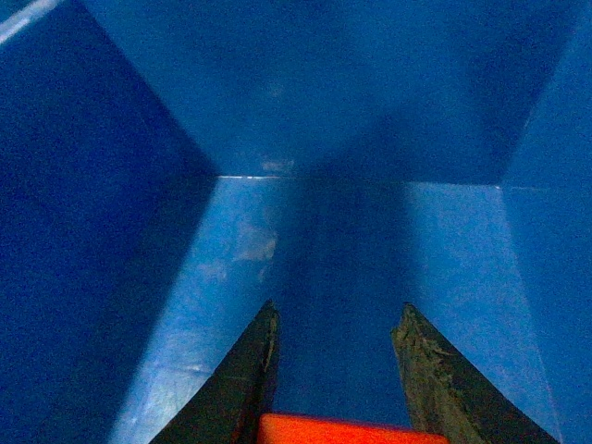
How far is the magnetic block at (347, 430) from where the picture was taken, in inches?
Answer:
Roughly 2.7 in.
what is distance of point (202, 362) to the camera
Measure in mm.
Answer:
About 261 mm.
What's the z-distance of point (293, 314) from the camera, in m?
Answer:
The depth is 0.279 m.
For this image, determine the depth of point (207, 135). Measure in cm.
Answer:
Depth: 33.9 cm.
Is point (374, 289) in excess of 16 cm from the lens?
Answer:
Yes.
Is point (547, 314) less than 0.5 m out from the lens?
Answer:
Yes.
